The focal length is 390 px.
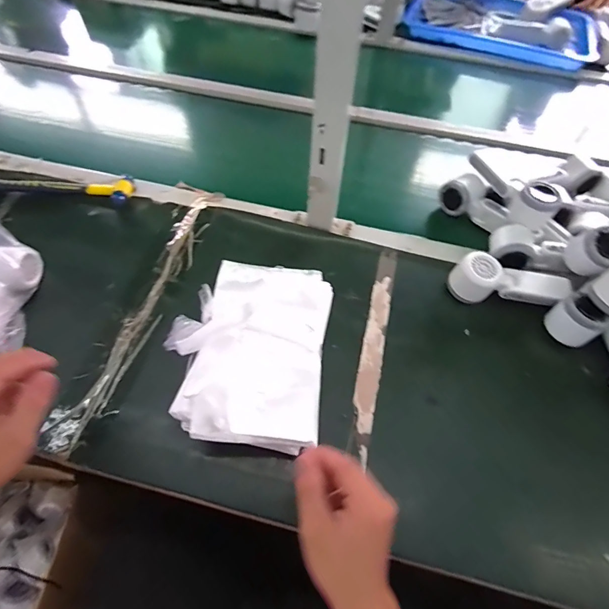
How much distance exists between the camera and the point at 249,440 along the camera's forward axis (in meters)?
0.404

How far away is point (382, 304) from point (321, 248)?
12.7 centimetres

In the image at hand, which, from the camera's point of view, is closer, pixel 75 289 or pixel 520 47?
pixel 75 289

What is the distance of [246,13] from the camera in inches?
41.65

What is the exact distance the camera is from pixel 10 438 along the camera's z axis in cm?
32.8

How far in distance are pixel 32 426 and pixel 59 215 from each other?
406mm

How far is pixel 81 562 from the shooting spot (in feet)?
2.095

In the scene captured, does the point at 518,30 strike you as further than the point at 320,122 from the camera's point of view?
Yes

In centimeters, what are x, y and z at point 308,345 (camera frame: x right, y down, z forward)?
(0.5, 4.9, 46.3)

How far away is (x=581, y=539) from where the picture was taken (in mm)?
433

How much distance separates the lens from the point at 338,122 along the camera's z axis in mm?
472

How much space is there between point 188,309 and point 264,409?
0.629ft

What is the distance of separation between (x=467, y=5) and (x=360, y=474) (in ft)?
4.354

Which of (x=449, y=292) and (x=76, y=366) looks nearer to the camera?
(x=76, y=366)

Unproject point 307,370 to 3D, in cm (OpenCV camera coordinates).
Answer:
(0.4, 7.7, 45.1)

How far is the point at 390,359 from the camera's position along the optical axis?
20.45 inches

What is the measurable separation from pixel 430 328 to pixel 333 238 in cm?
19.9

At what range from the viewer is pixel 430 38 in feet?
3.306

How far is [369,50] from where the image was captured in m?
1.020

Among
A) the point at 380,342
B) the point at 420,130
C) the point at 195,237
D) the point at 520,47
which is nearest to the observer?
the point at 380,342

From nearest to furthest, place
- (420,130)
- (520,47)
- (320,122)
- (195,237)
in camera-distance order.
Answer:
(320,122) → (195,237) → (420,130) → (520,47)

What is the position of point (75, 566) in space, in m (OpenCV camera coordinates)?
(-0.375, 0.429, 0.634)

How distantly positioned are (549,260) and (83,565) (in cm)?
87.9
